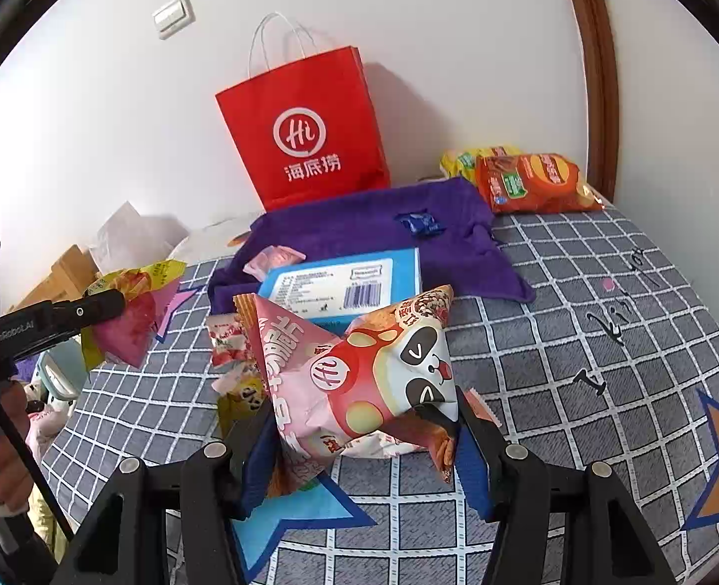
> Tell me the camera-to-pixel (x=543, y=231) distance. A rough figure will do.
~0.35 m
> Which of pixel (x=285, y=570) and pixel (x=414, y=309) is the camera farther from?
Pixel (x=285, y=570)
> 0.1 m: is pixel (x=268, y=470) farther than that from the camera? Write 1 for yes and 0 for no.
0
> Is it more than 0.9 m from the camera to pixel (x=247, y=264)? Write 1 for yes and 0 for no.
0
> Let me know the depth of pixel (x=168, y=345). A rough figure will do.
~0.36 m
